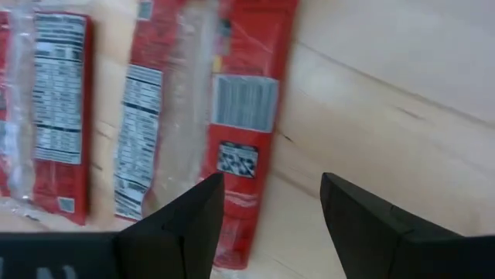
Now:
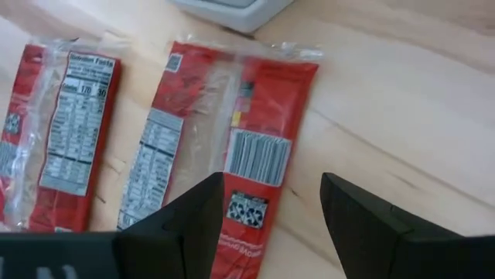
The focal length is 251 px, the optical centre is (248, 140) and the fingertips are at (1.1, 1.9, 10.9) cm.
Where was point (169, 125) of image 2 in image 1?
[149, 80]
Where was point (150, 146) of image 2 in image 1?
[132, 105]
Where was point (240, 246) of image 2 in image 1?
[235, 198]
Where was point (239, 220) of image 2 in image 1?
[231, 171]
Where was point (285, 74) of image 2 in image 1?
[265, 5]
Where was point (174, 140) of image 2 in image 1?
[156, 96]
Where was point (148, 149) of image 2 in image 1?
[131, 108]
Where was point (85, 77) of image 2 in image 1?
[56, 39]
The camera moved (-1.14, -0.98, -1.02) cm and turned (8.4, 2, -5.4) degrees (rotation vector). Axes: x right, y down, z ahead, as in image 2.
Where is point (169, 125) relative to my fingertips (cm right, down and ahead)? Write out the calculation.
Same point in image 1: (149, 80)
Lens distortion: small
With the camera's turn undone = (149, 80) rotated by (-8.4, -2, 5.4) degrees = (146, 108)
Disparity in x = 146 - 169 = -23 px
Pixels from centre = 146 - 248 = -102 px
Depth = (focal length * move right - pixels from centre * move ahead) / disparity = (251 * (-1.14) - (-102) * (-1.02)) / (-23) = (-286.14 - 104.04) / (-23) = -390.18 / (-23) = 17.0 cm
Right of the camera = (x - centre x) * depth / focal length = (169 - 248) * 17.0 / 251 = -5.4 cm
Down from the camera = (y - centre y) * depth / focal length = (125 - 140) * 17.0 / 251 = -1.0 cm
Offset = (right, down, depth) - fingertips = (-5.4, -1.0, 17.0) - (1.1, 1.9, 10.9) = (-6.5, -2.9, 6.1) cm
If I closed now, would that point be between the fingertips? no
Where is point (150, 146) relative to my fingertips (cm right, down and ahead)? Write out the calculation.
Same point in image 1: (132, 105)
Lens distortion: small
With the camera's turn undone = (132, 105) rotated by (-8.4, -2, 5.4) degrees = (125, 131)
Disparity in x = 125 - 150 = -25 px
Pixels from centre = 125 - 248 = -123 px
Depth = (focal length * move right - pixels from centre * move ahead) / disparity = (251 * (-1.14) - (-123) * (-1.02)) / (-25) = (-286.14 - 125.46) / (-25) = -411.6 / (-25) = 16.5 cm
Right of the camera = (x - centre x) * depth / focal length = (150 - 248) * 16.5 / 251 = -6.4 cm
Down from the camera = (y - centre y) * depth / focal length = (146 - 140) * 16.5 / 251 = 0.4 cm
Offset = (right, down, depth) - fingertips = (-6.4, 0.4, 16.5) - (1.1, 1.9, 10.9) = (-7.5, -1.5, 5.6) cm
If I closed now, would that point be between the fingertips? no
